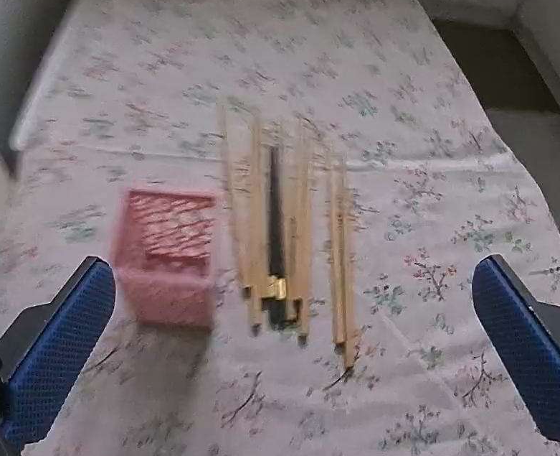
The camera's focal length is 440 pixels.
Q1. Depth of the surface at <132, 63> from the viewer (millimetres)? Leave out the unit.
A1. 523

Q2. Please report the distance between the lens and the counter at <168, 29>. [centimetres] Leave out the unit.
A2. 56.6

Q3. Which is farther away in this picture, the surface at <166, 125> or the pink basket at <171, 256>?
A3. surface at <166, 125>

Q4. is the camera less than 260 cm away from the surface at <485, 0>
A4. yep

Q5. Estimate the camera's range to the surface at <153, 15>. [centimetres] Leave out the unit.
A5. 58.0

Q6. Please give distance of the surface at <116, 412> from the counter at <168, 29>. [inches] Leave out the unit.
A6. 19.5

